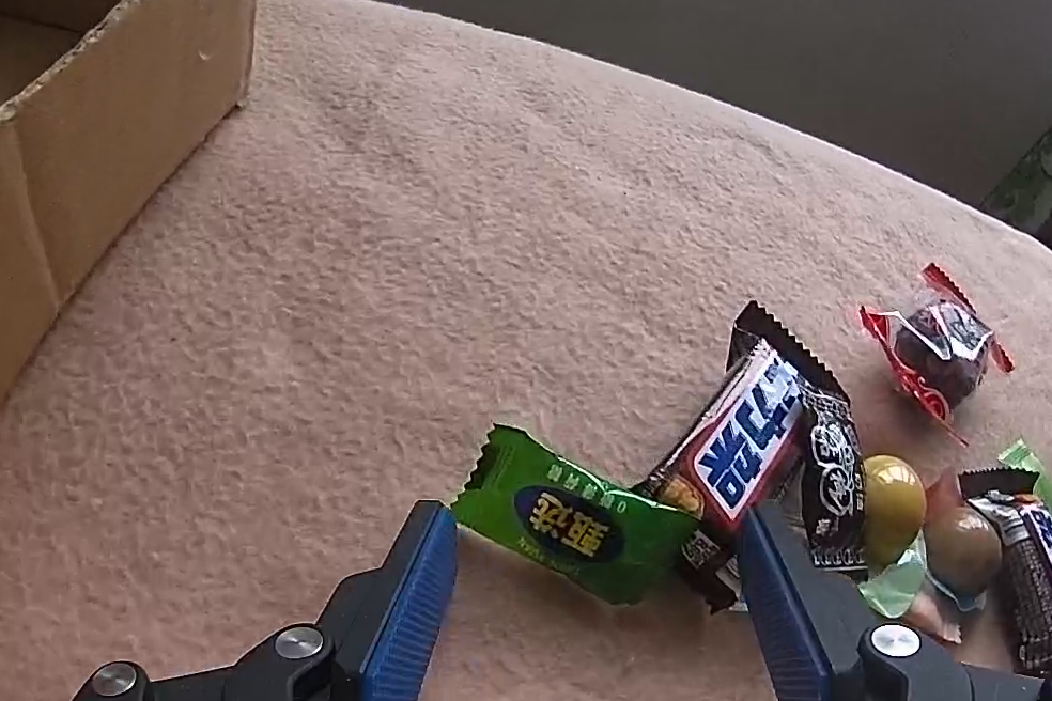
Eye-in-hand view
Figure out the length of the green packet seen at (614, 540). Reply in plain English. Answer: Best guess, 4.6 cm.
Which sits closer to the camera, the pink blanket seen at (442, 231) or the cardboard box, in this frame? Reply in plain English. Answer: I'd say the cardboard box.
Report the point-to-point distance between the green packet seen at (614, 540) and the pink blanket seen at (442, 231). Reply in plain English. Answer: Best guess: 9.5 cm.
